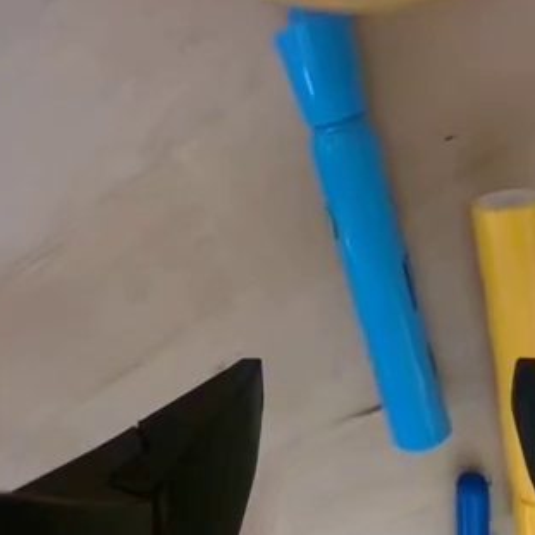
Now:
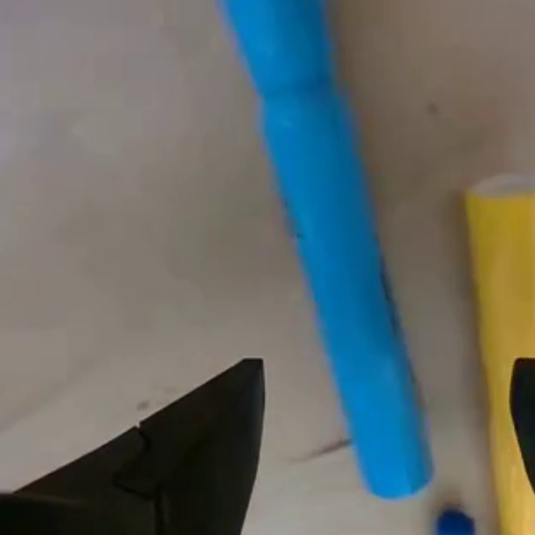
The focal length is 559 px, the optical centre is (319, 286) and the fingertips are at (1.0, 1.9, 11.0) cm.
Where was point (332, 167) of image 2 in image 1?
[364, 184]
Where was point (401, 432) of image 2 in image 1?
[424, 399]
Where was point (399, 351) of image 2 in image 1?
[421, 335]
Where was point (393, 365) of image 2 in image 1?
[415, 346]
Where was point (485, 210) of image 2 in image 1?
[486, 220]
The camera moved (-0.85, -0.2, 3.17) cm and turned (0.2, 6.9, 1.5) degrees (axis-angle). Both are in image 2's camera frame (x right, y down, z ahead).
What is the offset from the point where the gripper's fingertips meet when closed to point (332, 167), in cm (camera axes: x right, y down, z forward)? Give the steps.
In image 1: (364, 184)
Lens distortion: small
Corrected for the turn = (364, 184) rotated by (-0.2, -6.9, -1.5) degrees = (294, 186)
Disparity in x = 294 - 332 = -38 px
Pixels from centre = 294 - 319 = -25 px
Depth = (focal length × move right - pixels from centre × move ahead) / disparity = (559 × (-0.85) - (-25) × 3.17) / (-38) = (-475.15 - (-79.25)) / (-38) = -395.9 / (-38) = 10.4 cm
Right of the camera = (x - centre x) × depth / focal length = (332 - 319) × 10.4 / 559 = 0.2 cm
Down from the camera = (y - centre y) × depth / focal length = (167 - 286) × 10.4 / 559 = -2.2 cm
From the fingertips = (right, down, depth) - fingertips = (0.2, -2.2, 10.4) - (1.0, 1.9, 11.0) = (-0.8, -4.1, -0.6) cm
If I closed now, would that point be between the fingertips? no
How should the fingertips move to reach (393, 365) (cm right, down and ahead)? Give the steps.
In image 1: (415, 346)
Lens distortion: small
Corrected for the turn = (415, 346) rotated by (-0.2, -6.9, -1.5) degrees = (348, 346)
Disparity in x = 348 - 393 = -45 px
Pixels from centre = 348 - 319 = 29 px
Depth = (focal length × move right - pixels from centre × move ahead) / disparity = (559 × (-0.85) - 29 × 3.17) / (-45) = (-475.15 - 91.93) / (-45) = -567.08 / (-45) = 12.6 cm
Right of the camera = (x - centre x) × depth / focal length = (393 - 319) × 12.6 / 559 = 1.7 cm
Down from the camera = (y - centre y) × depth / focal length = (365 - 286) × 12.6 / 559 = 1.8 cm
From the fingertips = (right, down, depth) - fingertips = (1.7, 1.8, 12.6) - (1.0, 1.9, 11.0) = (0.7, -0.1, 1.6) cm
If I closed now, would that point be between the fingertips? no
